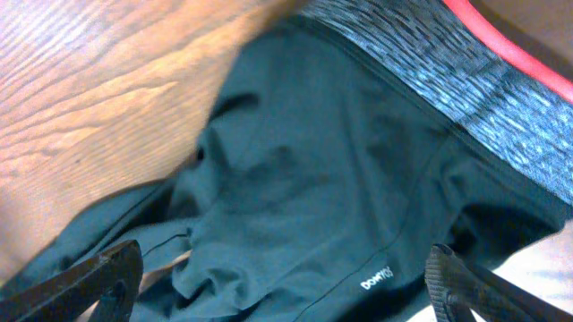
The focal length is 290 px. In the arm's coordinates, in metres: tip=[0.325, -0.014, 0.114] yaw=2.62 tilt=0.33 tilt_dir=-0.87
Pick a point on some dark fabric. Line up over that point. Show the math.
Dark fabric: pixel (341, 179)
Going straight down, the gripper lands at: (337, 157)
Gap right in the image ~ 0.004 m
Gap up in the image ~ -0.016 m
Image right, in the arm's axes = (cos(yaw), sin(yaw)) = (cos(2.62), sin(2.62)) = (-0.867, 0.498)
Image up, in the arm's axes = (-sin(yaw), cos(yaw)) = (-0.498, -0.867)
Move = gap right * image right + gap up * image up = 0.004 * (-0.867, 0.498) + (-0.016) * (-0.498, -0.867) = (0.004, 0.016) m
New position = tip + move = (0.325, -0.014) + (0.004, 0.016) = (0.329, 0.002) m
Distance to move = sqrt(0.004**2 + 0.016**2) = 0.016 m
Lined up before moving (within 0.02 m)? 0.016 < 0.02, so yes
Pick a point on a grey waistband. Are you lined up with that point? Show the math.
Grey waistband: pixel (408, 31)
Going straight down, the gripper lands at: (337, 157)
Gap right in the image ~ 0.036 m
Gap up in the image ~ 0.082 m
Image right, in the arm's axes = (cos(yaw), sin(yaw)) = (cos(2.62), sin(2.62)) = (-0.867, 0.498)
Image up, in the arm's axes = (-sin(yaw), cos(yaw)) = (-0.498, -0.867)
Move = gap right * image right + gap up * image up = 0.036 * (-0.867, 0.498) + 0.082 * (-0.498, -0.867) = (-0.072, -0.053) m
New position = tip + move = (0.325, -0.014) + (-0.072, -0.053) = (0.253, -0.067) m
Distance to move = sqrt((-0.072)**2 + (-0.053)**2) = 0.089 m
Lined up (within 0.02 m)? 0.089 >= 0.02, so no
